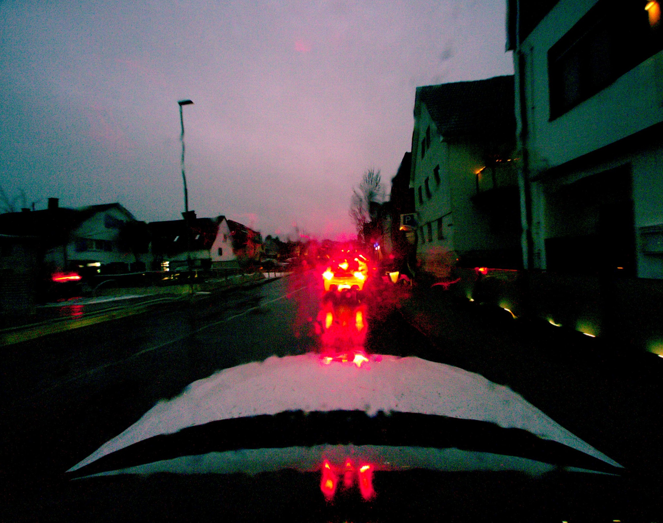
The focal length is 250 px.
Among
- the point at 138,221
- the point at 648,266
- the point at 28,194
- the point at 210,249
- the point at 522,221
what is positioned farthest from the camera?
the point at 210,249

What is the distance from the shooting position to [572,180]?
18.9 ft

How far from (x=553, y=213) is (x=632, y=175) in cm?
203

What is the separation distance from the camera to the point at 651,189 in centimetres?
434

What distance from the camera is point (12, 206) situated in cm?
1161

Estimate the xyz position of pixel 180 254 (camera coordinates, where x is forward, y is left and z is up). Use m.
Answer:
(39.03, 24.47, 0.81)

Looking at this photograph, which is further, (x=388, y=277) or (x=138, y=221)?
(x=138, y=221)

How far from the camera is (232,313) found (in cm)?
736

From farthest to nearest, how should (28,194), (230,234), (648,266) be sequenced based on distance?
1. (230,234)
2. (28,194)
3. (648,266)

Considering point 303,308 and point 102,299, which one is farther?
point 102,299

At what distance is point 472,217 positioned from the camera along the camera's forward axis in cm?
1194

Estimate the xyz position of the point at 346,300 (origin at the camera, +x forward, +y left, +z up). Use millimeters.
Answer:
(9571, -409, -1564)

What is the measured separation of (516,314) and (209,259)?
4008 centimetres

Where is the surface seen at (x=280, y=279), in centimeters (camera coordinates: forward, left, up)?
(1970, 440, -152)

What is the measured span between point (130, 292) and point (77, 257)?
15.6 metres

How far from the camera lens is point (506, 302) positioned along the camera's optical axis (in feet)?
16.6

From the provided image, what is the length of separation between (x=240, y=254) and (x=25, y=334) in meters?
51.7

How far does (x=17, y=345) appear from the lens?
5219 mm

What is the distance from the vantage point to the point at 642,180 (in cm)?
445

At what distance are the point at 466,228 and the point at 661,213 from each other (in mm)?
7823

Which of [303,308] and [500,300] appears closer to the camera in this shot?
[500,300]

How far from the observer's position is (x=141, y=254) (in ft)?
89.9

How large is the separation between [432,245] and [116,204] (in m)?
29.7
